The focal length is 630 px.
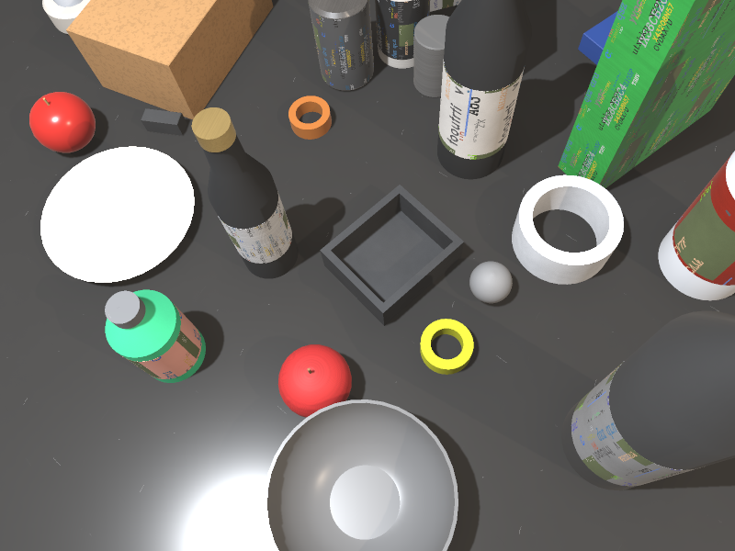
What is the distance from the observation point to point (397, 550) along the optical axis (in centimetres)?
55.6

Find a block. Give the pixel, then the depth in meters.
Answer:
(163, 121), 0.748 meters

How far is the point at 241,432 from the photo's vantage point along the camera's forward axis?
24.31 inches

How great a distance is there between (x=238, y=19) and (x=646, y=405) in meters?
0.644

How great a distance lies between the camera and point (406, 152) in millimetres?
737

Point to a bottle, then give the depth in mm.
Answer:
[153, 335], 554 mm

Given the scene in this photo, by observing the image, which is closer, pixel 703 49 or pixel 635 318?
pixel 703 49

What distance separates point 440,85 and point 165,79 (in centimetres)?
31.6

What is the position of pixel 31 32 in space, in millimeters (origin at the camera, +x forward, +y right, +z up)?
(849, -451, 327)

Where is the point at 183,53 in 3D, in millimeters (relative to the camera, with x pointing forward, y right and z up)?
(701, -204, 246)

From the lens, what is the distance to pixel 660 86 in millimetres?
547

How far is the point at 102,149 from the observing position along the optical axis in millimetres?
765

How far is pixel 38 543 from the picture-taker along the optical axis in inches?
23.14

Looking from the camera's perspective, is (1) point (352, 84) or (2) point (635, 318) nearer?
(2) point (635, 318)

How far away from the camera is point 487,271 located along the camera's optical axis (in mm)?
625

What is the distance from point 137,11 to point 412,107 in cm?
33.4

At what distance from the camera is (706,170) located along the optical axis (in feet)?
2.310

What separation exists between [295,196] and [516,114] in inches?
11.02

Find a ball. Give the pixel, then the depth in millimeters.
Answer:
[491,282], 621 millimeters

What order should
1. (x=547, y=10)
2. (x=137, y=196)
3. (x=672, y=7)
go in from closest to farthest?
(x=672, y=7) < (x=137, y=196) < (x=547, y=10)
